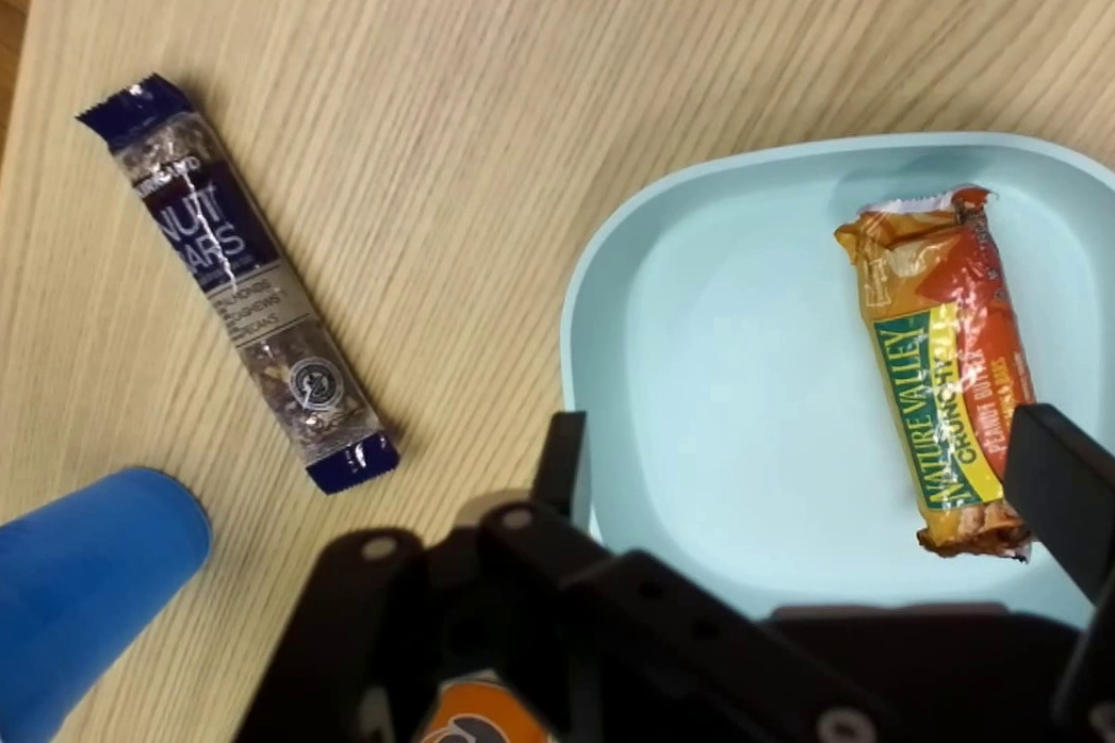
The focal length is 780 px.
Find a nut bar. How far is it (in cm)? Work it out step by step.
Location: (246, 284)
Edge pixels: (123, 89), (374, 477)
Span in the image = √((374 - 123)² + (477 - 89)²) = 462 px
Real span ≈ 16.8 cm
Depth = focal length · real span / span in the image = 780 · 16.8 / 462 = 28.4 cm
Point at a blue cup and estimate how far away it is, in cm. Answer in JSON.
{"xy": [82, 582], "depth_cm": 29.3}
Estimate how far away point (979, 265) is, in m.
0.225
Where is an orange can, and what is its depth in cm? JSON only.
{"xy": [486, 702], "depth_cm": 34.2}
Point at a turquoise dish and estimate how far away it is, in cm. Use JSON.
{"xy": [731, 381], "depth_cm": 28.4}
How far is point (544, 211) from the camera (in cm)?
27.8
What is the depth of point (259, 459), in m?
0.339
